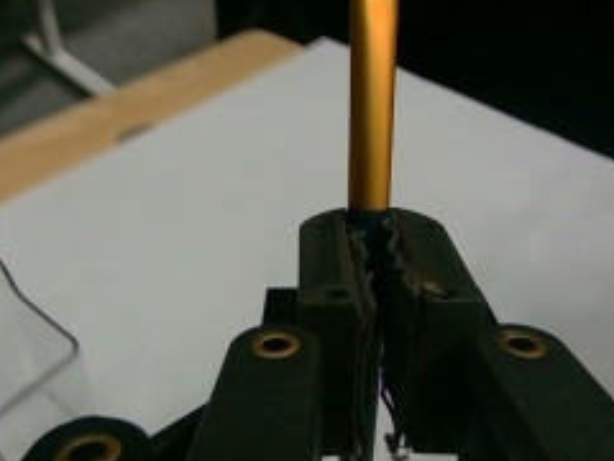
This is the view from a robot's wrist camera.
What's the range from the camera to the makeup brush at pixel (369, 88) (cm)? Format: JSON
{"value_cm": 8}
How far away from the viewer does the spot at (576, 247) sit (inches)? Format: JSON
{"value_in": 16}
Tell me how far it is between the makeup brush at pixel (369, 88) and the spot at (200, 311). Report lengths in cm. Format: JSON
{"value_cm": 28}
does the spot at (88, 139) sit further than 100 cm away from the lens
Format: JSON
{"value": false}
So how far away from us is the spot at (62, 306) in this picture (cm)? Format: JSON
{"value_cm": 33}
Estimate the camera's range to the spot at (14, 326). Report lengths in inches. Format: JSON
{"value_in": 10}
